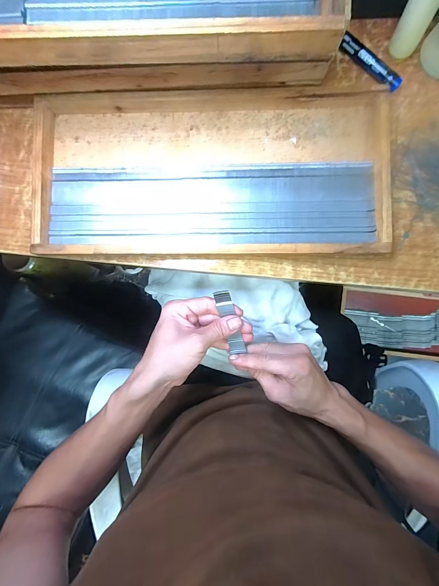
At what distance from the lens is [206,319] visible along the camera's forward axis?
339mm

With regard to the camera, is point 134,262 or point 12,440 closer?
point 134,262

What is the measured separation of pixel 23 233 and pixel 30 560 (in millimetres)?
348

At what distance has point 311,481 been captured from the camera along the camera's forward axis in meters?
0.271

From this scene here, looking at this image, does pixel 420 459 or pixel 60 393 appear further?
pixel 60 393

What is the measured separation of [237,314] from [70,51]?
0.297 metres

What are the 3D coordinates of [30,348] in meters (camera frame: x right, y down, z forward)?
(-0.505, 0.148, 0.730)

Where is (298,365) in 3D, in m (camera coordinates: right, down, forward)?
(0.093, 0.084, 0.311)

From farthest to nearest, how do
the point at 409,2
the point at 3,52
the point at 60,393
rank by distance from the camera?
the point at 60,393, the point at 409,2, the point at 3,52

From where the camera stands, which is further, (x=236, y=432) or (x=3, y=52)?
(x=236, y=432)

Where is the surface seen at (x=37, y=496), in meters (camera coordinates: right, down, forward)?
(-0.209, 0.234, 0.319)

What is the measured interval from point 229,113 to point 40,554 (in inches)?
20.29

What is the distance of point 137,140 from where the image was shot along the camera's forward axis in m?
0.340

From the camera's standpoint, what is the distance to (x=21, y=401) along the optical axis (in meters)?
0.724

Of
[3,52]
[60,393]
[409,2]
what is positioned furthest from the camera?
[60,393]

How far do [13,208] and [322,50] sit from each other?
39.5 centimetres

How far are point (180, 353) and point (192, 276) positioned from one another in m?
0.174

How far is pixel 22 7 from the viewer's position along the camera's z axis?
0.234 metres

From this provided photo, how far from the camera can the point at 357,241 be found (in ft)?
1.046

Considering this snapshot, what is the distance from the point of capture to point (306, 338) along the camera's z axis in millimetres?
388

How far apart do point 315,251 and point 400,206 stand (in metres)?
0.130

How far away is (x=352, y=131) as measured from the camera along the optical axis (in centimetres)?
32.3

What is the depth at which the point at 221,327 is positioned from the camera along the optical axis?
32.1 centimetres
